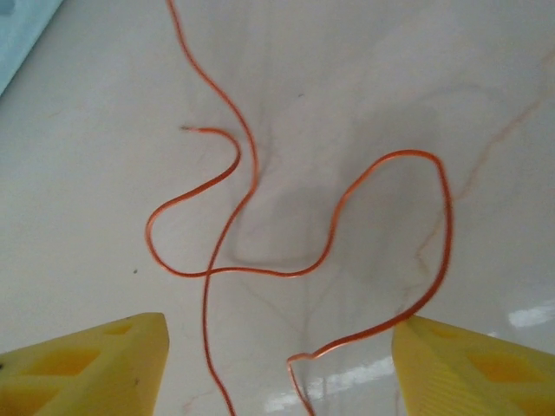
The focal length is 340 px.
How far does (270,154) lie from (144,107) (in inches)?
2.40

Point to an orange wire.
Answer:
(448,217)

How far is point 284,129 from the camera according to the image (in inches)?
5.15

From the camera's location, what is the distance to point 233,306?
0.152 m

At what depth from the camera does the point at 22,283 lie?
0.634 ft

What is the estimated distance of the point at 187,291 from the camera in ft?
0.520

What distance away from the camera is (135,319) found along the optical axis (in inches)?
3.36

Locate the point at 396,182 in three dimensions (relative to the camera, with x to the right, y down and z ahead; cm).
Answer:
(4.3, -0.9, 12.2)

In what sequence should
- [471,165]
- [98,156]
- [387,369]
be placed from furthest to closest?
[98,156] > [387,369] > [471,165]

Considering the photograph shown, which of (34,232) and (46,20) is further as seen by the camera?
(34,232)

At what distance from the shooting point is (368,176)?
0.409ft

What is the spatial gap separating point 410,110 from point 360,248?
0.053 metres

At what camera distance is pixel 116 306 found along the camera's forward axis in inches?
6.86

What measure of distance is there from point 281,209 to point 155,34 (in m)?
0.089

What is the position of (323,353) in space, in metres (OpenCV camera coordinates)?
(0.020, 0.061, 0.142)

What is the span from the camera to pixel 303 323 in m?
0.143

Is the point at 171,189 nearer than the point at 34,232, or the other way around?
the point at 171,189
